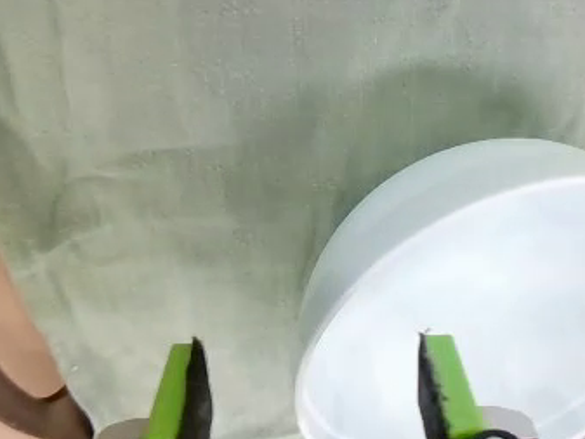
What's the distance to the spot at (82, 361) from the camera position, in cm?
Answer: 19.7
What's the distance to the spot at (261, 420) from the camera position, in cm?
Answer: 23.5
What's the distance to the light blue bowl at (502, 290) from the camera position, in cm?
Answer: 17.9
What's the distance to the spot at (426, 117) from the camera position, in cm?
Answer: 16.5
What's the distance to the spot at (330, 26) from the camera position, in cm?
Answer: 14.7
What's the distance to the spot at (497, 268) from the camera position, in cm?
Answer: 17.4
